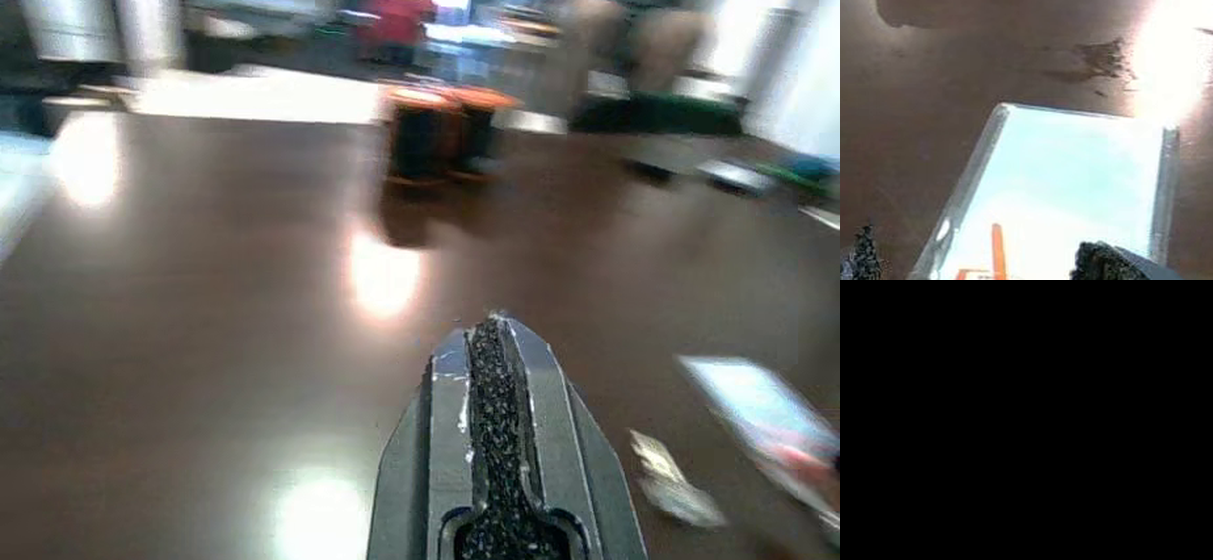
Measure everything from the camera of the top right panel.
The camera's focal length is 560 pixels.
### Compare the depth of the surface at 1074,116 and the surface at 1195,39. Which is farther?
The surface at 1195,39

### Compare the depth of the surface at 1190,184 and the surface at 1126,57. Which is farther?
The surface at 1126,57

### Compare the depth of the surface at 1168,137 and the surface at 872,11. Which is farther?
The surface at 872,11

### What distance separates the surface at 1095,193 from the camera, in centimetres? A rough figure will do.
18cm

### Please give distance of the surface at 1190,184 from the surface at 872,11. (in centimetres) A rough figure will do.
18cm

